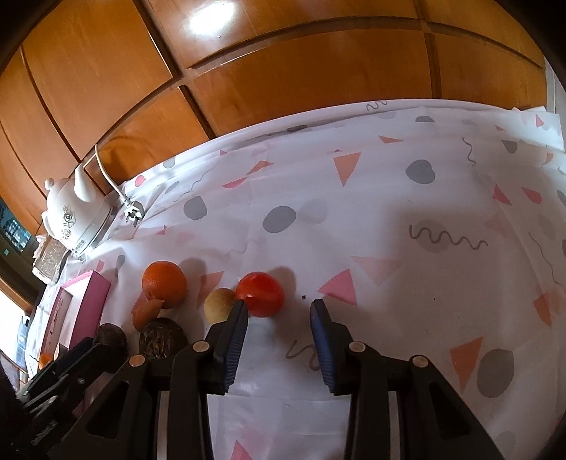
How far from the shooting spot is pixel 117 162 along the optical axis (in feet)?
1.187

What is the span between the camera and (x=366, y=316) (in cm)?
11.5

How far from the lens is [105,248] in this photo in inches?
10.67

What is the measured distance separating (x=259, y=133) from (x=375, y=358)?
323 mm

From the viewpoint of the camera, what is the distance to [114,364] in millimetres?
120

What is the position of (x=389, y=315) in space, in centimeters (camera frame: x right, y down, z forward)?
(6.4, 4.0, 11.0)

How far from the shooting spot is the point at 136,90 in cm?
24.3

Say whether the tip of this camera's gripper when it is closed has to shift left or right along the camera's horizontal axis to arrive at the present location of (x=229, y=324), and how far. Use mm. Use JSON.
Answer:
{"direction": "left", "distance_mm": 23}

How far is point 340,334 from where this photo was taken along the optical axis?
3.30 inches

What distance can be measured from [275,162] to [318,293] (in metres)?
0.176

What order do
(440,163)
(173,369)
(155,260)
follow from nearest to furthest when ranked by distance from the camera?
(173,369) → (440,163) → (155,260)

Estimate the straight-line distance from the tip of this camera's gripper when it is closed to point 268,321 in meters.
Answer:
0.014

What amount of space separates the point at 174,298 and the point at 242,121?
0.287 m

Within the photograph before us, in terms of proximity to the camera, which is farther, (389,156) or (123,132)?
(123,132)

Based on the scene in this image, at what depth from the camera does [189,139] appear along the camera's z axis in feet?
1.095

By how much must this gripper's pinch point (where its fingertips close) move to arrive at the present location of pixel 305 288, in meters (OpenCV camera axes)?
(0.017, -0.009, 0.011)

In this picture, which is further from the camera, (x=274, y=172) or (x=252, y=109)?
(x=252, y=109)

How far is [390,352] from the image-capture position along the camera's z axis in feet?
0.318

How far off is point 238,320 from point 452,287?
0.129 m

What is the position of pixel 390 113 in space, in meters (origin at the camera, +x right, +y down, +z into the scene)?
(0.156, -0.186, 0.232)

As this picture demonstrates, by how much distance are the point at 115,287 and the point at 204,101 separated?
302 millimetres

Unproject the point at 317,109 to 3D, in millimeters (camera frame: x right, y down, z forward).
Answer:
(56, -200, 267)

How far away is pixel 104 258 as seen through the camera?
0.860 ft

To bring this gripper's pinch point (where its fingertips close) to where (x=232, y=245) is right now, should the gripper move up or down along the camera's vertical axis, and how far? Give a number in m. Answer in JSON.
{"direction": "up", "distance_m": 0.038}

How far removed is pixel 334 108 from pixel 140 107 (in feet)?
1.090

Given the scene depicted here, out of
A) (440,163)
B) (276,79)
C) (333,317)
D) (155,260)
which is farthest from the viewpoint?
(276,79)

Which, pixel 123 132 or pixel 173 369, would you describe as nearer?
pixel 173 369
